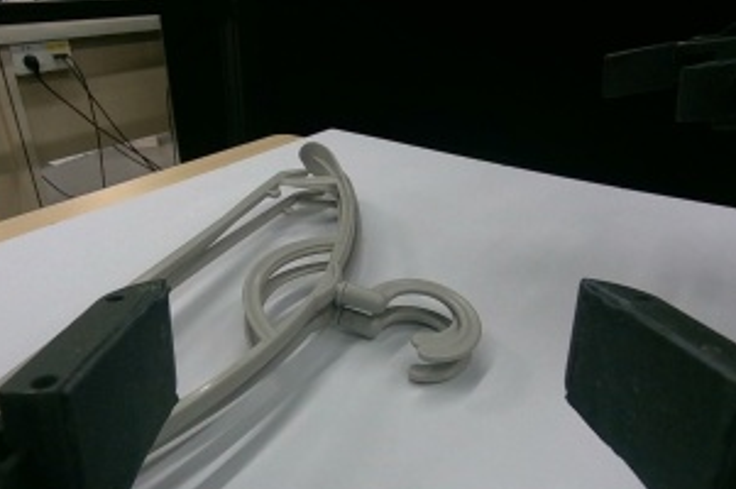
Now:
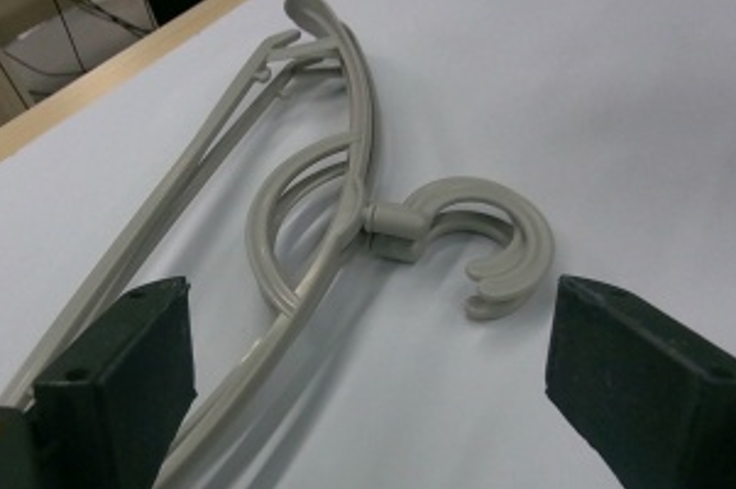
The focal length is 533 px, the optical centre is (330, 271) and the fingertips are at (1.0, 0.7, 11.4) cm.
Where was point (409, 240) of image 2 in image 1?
[370, 317]
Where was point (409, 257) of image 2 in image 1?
[368, 333]
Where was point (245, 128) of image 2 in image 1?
[252, 229]
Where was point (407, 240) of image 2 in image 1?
[368, 317]
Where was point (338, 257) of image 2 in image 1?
[313, 318]
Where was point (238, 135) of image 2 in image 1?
[244, 234]
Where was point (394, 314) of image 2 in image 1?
[350, 370]
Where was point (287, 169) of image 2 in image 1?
[282, 252]
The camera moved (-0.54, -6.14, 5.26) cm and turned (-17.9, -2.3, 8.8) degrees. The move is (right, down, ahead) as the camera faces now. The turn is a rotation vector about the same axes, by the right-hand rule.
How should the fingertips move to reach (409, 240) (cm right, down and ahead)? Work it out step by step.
Same point in image 1: (370, 317)
Lens distortion: small
Corrected for the turn = (370, 317) rotated by (17.9, 2.3, -8.8) degrees = (387, 140)
Disparity in y = 140 - 240 = -100 px
Pixels from centre = 140 - 271 = -131 px
Depth = (focal length * move down - pixels from centre * move ahead) / disparity = (533 * (-6.14) - (-131) * 5.26) / (-100) = (-3272.62 - (-689.06)) / (-100) = -2583.56 / (-100) = 25.8 cm
Right of the camera = (x - centre x) * depth / focal length = (409 - 330) * 25.8 / 533 = 3.8 cm
Down from the camera = (y - centre y) * depth / focal length = (240 - 271) * 25.8 / 533 = -1.5 cm
Offset = (right, down, depth) - fingertips = (3.8, -1.5, 25.8) - (1.0, 0.7, 11.4) = (2.8, -2.2, 14.4) cm
Between the fingers? no
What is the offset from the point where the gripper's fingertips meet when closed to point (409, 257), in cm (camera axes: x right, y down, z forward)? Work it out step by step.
Same point in image 1: (368, 333)
Lens distortion: small
Corrected for the turn = (368, 333) rotated by (17.9, 2.3, -8.8) degrees = (387, 157)
Disparity in y = 157 - 257 = -100 px
Pixels from centre = 157 - 271 = -114 px
Depth = (focal length * move down - pixels from centre * move ahead) / disparity = (533 * (-6.14) - (-114) * 5.26) / (-100) = (-3272.62 - (-599.64)) / (-100) = -2672.98 / (-100) = 26.7 cm
Right of the camera = (x - centre x) * depth / focal length = (409 - 330) * 26.7 / 533 = 4.0 cm
Down from the camera = (y - centre y) * depth / focal length = (257 - 271) * 26.7 / 533 = -0.7 cm
Offset = (right, down, depth) - fingertips = (4.0, -0.7, 26.7) - (1.0, 0.7, 11.4) = (3.0, -1.4, 15.3) cm
Between the fingers? no
